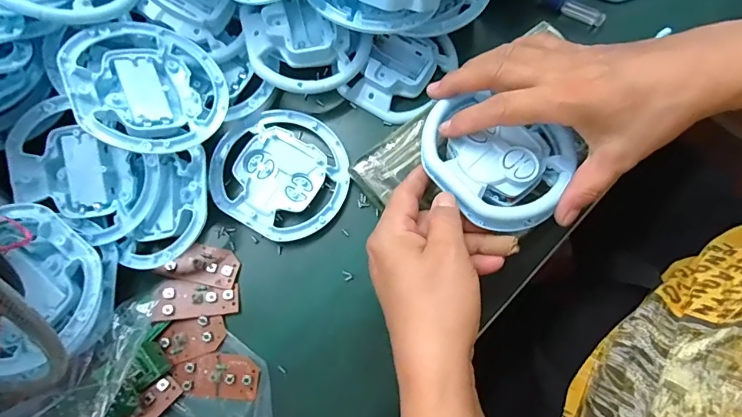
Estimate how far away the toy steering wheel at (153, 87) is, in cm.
31.6
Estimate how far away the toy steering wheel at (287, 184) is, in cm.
35.0
